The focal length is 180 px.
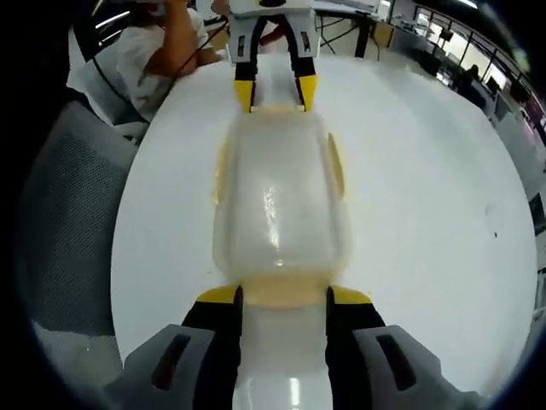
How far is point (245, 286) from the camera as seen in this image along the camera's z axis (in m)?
0.130

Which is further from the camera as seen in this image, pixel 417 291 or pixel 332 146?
pixel 332 146

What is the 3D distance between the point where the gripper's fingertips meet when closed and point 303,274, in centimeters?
1.3

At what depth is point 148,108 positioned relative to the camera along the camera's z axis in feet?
1.409

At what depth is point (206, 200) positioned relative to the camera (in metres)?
0.175

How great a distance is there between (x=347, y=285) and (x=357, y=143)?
0.529ft

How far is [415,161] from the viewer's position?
185 millimetres

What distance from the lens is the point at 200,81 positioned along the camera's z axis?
0.948 ft

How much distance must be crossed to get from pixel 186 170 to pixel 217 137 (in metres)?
0.058

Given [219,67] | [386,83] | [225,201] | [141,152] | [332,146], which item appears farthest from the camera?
[219,67]

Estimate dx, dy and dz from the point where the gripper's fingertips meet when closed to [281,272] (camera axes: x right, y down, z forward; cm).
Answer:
(-1.0, -0.4, 1.1)

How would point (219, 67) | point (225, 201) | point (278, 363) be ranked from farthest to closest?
point (219, 67) > point (225, 201) > point (278, 363)

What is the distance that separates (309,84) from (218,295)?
0.703 ft

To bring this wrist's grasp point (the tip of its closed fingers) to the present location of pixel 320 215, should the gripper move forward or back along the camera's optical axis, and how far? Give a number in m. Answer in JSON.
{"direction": "forward", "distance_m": 0.030}

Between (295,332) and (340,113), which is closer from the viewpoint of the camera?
(295,332)

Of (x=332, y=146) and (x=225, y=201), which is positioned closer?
(x=225, y=201)

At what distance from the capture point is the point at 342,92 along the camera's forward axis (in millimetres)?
242

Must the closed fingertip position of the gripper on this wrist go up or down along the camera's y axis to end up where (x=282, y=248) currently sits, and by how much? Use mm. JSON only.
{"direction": "up", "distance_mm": 21}

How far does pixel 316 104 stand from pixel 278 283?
0.235 m

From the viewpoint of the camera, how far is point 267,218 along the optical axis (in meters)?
0.158

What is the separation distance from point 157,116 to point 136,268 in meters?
0.271

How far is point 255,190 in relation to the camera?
6.68 inches

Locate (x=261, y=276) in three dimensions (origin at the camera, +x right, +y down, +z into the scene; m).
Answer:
(-0.014, 0.054, 0.135)

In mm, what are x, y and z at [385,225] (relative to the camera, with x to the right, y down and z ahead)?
(105, 18, 156)

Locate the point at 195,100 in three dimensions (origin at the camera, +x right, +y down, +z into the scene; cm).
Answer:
(-14.7, -19.1, 25.5)

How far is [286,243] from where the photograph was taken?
0.489ft

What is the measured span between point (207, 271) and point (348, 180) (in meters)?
0.163
